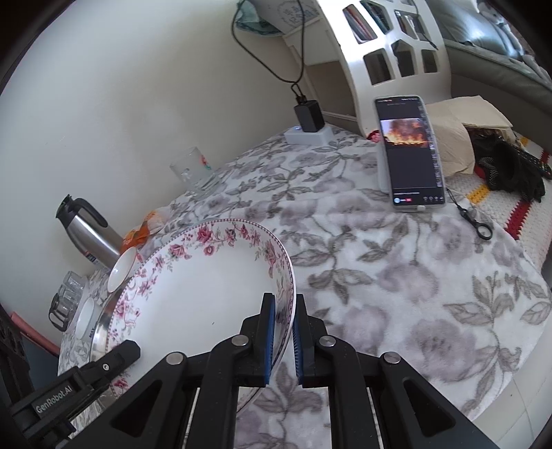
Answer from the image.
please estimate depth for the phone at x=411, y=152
21.1 cm
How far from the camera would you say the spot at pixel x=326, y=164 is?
36.2 cm
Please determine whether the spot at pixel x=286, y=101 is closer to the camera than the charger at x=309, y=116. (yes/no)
no
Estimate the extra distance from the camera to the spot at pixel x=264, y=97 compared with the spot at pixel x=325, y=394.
36.6 cm
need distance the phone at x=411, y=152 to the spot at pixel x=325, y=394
28.3 cm
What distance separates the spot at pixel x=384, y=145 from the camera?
22.8 cm
